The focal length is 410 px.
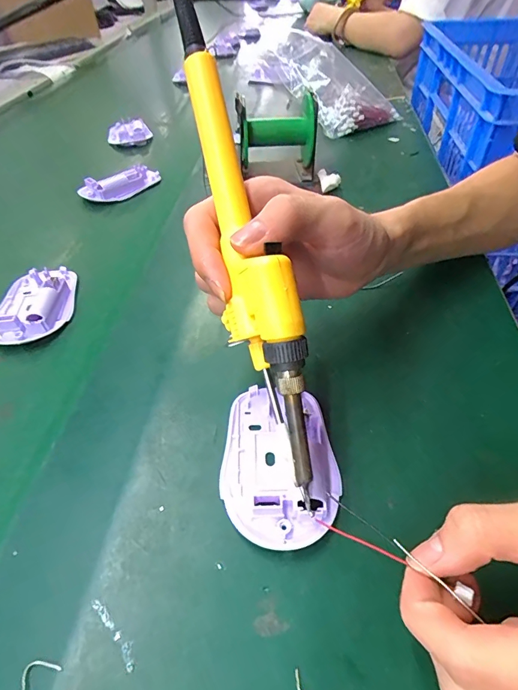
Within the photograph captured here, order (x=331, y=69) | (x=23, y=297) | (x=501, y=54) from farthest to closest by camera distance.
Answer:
(x=501, y=54), (x=331, y=69), (x=23, y=297)

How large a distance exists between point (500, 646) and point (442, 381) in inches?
6.79

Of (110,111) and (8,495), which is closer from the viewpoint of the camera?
(8,495)

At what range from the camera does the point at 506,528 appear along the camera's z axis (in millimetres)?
155

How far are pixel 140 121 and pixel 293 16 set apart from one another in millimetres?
1016

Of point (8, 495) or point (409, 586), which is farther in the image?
point (8, 495)

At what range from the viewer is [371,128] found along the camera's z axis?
567 mm

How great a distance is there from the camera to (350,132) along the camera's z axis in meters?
0.555

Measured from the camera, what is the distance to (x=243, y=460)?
8.98 inches

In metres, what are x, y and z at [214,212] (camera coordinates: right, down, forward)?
(-0.022, -0.065, 0.201)

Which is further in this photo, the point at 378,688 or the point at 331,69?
the point at 331,69

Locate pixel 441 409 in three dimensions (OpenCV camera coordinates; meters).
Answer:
(0.116, 0.041, 0.259)

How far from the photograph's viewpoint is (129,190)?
46.1 centimetres

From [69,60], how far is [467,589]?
1113mm

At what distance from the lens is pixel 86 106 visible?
896 millimetres

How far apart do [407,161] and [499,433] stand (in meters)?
0.388

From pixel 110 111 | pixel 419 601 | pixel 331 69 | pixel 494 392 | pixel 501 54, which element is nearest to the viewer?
pixel 419 601

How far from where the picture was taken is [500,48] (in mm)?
751

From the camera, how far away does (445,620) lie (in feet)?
0.467

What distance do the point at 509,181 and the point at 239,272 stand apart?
27.9 cm

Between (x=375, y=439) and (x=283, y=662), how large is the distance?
0.396 ft

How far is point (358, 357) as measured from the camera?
0.938 feet

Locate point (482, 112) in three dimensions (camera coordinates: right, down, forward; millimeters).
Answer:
(275, -286, 500)
